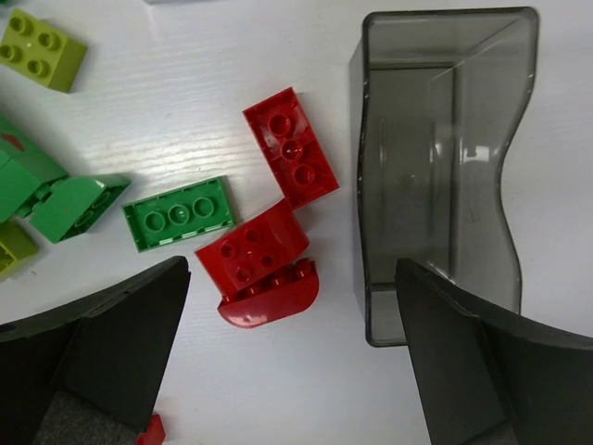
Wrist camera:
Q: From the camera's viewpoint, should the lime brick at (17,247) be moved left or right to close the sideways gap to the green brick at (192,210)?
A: Right.
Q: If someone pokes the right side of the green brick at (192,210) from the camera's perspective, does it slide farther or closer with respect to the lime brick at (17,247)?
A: Closer.
